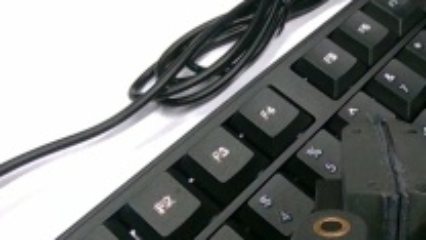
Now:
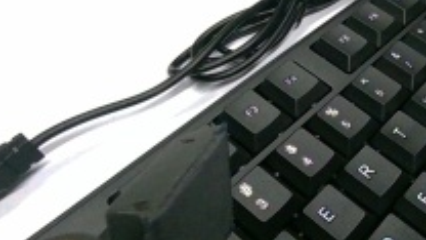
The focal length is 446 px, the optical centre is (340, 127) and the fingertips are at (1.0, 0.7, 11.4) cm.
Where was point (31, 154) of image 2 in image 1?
out of view
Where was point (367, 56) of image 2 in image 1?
[357, 78]
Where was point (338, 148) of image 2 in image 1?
[321, 196]
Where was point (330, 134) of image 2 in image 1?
[312, 179]
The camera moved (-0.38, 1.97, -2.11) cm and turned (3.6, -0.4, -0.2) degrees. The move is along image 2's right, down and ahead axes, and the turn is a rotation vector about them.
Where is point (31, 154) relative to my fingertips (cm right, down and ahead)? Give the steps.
In image 1: out of view, so can't triangulate
Estimated depth ≈ 13.8 cm
Right of the camera = (x - centre x) * depth / focal length = (31 - 340) * 13.8 / 446 = -9.6 cm
Down from the camera = (y - centre y) * depth / focal length = (154 - 127) * 13.8 / 446 = 0.8 cm
From the fingertips = (right, down, depth) - fingertips = (-9.6, 0.8, 13.8) - (1.0, 0.7, 11.4) = (-10.6, 0.1, 2.4) cm
Between the fingers? no
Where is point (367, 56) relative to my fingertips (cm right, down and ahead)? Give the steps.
In image 1: (357, 78)
Lens distortion: small
With the camera's turn undone = (357, 78) rotated by (-3.6, 0.4, 0.2) degrees = (360, 106)
Parallax in y = 106 - 56 = 50 px
Pixels from centre = 106 - 127 = -21 px
Depth = (focal length * move down - pixels from centre * move ahead) / parallax = (446 * 1.97 - (-21) * (-2.11)) / 50 = (878.62 - 44.31) / 50 = 834.31 / 50 = 16.7 cm
Right of the camera = (x - centre x) * depth / focal length = (367 - 340) * 16.7 / 446 = 1.0 cm
Down from the camera = (y - centre y) * depth / focal length = (56 - 127) * 16.7 / 446 = -2.7 cm
From the fingertips = (right, down, depth) - fingertips = (1.0, -2.7, 16.7) - (1.0, 0.7, 11.4) = (0.0, -3.4, 5.3) cm
Between the fingers? no
